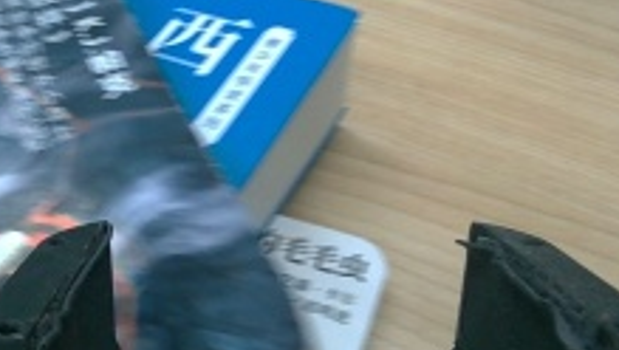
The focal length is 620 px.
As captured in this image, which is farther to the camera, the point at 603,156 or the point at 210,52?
the point at 603,156

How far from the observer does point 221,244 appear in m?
0.116

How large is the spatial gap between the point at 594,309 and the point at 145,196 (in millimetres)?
85

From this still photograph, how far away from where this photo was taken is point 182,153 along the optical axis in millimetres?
131

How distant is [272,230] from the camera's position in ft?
0.562

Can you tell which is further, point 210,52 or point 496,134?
point 496,134

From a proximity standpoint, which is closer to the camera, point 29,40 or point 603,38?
point 29,40

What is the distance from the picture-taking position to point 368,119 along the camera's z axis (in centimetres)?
21.1

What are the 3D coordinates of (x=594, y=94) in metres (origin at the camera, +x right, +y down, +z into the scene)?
(0.093, -0.026, 0.216)

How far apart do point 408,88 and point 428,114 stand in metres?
0.013

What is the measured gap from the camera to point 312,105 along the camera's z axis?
16.7 centimetres

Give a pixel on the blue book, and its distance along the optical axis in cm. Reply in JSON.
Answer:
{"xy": [230, 57], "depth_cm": 16.4}

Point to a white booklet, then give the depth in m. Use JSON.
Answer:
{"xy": [332, 275], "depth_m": 0.162}

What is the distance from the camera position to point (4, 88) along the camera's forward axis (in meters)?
0.144

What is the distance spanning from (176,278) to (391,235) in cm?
8.5

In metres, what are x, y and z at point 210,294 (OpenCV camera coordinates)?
(-0.018, 0.022, 0.110)

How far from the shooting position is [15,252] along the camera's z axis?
0.342 ft

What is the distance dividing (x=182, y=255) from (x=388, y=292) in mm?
75

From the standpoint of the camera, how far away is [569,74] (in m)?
0.222
